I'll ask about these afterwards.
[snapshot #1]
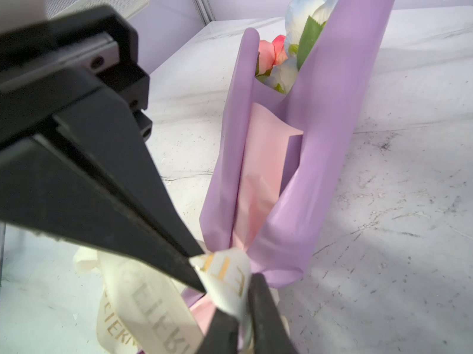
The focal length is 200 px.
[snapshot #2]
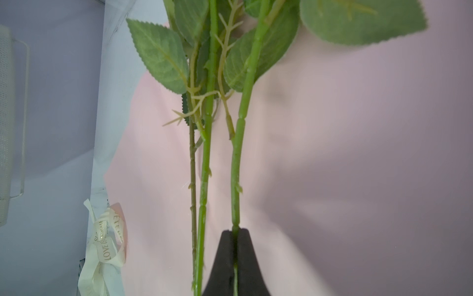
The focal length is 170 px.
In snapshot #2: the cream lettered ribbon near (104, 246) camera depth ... 33.3 centimetres
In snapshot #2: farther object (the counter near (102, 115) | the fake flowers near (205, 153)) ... the counter
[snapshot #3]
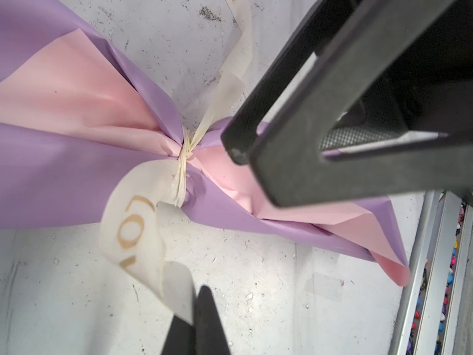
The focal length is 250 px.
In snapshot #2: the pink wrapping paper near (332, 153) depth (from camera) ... 8.7 centimetres
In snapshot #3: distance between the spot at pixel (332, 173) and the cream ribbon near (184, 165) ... 13.7 centimetres
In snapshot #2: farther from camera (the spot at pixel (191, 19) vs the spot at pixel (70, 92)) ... the spot at pixel (70, 92)
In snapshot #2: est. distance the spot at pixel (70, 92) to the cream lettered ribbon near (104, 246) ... 35.7 centimetres
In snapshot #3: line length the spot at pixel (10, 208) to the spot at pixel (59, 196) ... 3.1 centimetres
